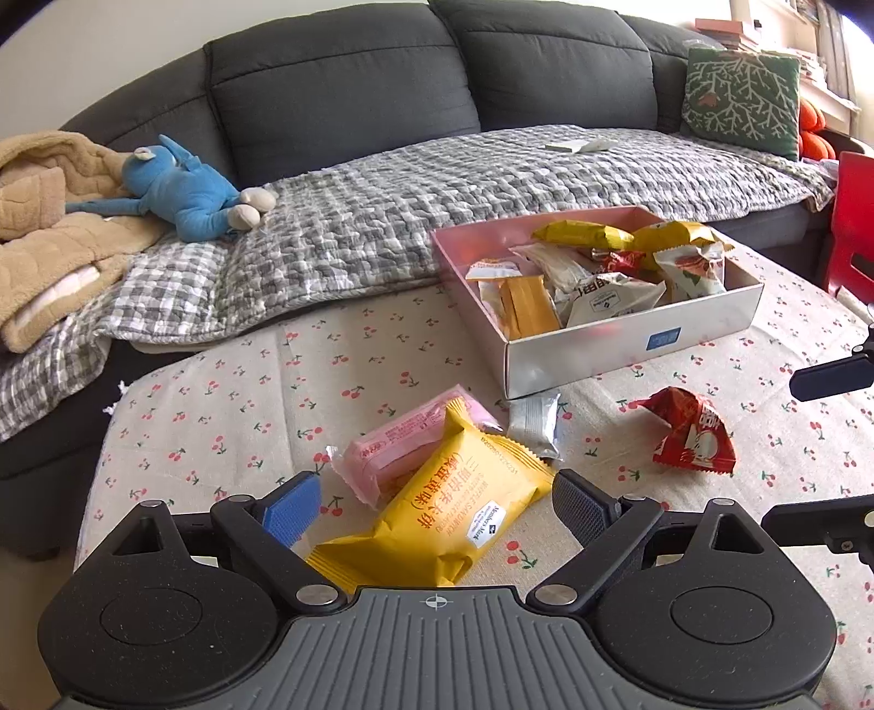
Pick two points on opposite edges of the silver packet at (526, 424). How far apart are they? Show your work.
Real size ≈ 2.9 cm
Edge pixels: (508, 425), (556, 424)
Apparent size = √((556 − 508)² + (425 − 424)²) = 48 px
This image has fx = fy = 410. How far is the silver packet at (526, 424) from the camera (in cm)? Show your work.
Depth = focal length × real size ÷ apparent size = 410 × 2.9 ÷ 48 = 24.8 cm
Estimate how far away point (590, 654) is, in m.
0.05
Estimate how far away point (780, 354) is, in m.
0.26
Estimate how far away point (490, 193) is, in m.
0.44
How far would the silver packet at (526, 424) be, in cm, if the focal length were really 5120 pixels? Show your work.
Depth = focal length × real size ÷ apparent size = 5120 × 2.9 ÷ 48 = 309.3 cm
